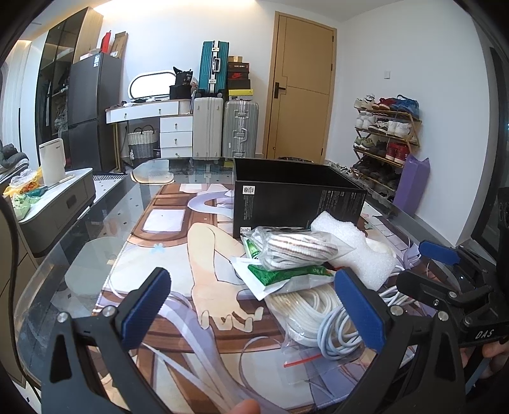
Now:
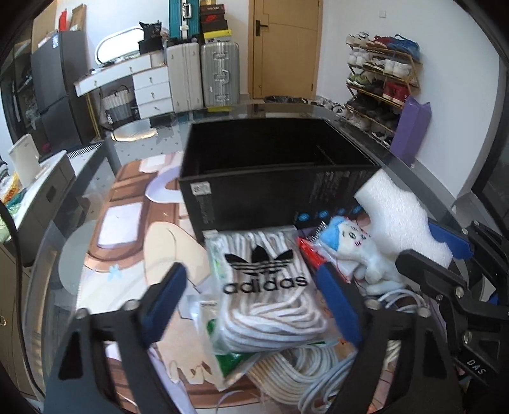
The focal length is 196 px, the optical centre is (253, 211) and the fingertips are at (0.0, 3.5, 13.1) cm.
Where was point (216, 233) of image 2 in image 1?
[249, 229]
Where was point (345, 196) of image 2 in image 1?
[342, 211]
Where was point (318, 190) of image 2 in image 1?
[323, 204]
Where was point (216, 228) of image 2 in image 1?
[250, 225]
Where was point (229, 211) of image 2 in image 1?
[261, 213]
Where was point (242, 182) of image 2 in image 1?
[275, 190]
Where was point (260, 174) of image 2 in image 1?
[289, 185]
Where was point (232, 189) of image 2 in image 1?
[267, 195]
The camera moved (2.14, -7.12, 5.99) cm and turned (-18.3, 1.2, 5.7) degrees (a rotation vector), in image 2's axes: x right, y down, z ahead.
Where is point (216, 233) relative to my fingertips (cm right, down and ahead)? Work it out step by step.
Match in image 1: (249, 229)
Lens distortion: small
Without the rotation = (249, 229) rotated by (18.3, -1.2, -5.7) degrees = (243, 166)
Disparity in y = 166 - 233 = -67 px
Pixels from centre = 166 - 211 = -45 px
Depth = (focal length * move down - pixels from centre * move ahead) / disparity = (196 * (-7.12) - (-45) * 5.99) / (-67) = (-1395.52 - (-269.55)) / (-67) = -1125.97 / (-67) = 16.8 cm
Right of the camera = (x - centre x) * depth / focal length = (216 - 253) * 16.8 / 196 = -3.2 cm
Down from the camera = (y - centre y) * depth / focal length = (233 - 211) * 16.8 / 196 = 1.9 cm
From the fingertips = (right, down, depth) - fingertips = (-3.2, 1.9, 16.8) - (0.0, 3.5, 13.1) = (-3.2, -1.6, 3.7) cm
Between the fingers? no
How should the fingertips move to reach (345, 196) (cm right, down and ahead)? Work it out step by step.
Match in image 1: (342, 211)
Lens distortion: small
Without the rotation = (342, 211) rotated by (18.3, -1.2, -5.7) degrees = (339, 137)
Disparity in y = 137 - 196 = -59 px
Pixels from centre = 137 - 211 = -74 px
Depth = (focal length * move down - pixels from centre * move ahead) / disparity = (196 * (-7.12) - (-74) * 5.99) / (-59) = (-1395.52 - (-443.26)) / (-59) = -952.26 / (-59) = 16.1 cm
Right of the camera: about 8.3 cm
Down from the camera: about -1.4 cm
From the fingertips = (right, down, depth) - fingertips = (8.3, -1.4, 16.1) - (0.0, 3.5, 13.1) = (8.3, -4.9, 3.0) cm
Between the fingers? no
